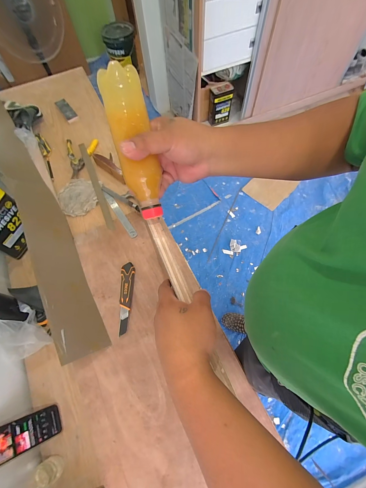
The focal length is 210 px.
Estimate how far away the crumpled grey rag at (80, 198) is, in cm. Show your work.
Edge pixels: (58, 198), (97, 198)
True size across the view ~ 16.5 cm
Size in pixels = 97 - 58 = 39 px
Distance from the camera = focal length * true size / size in pixels = 210 * 16.5 / 39 = 88.8 cm
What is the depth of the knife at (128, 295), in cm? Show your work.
Edge pixels: (129, 262), (124, 334)
True size across the view ~ 24.2 cm
Size in pixels = sqrt((129 - 124)**2 + (334 - 262)**2) = 72 px
Distance from the camera = focal length * true size / size in pixels = 210 * 24.2 / 72 = 70.6 cm
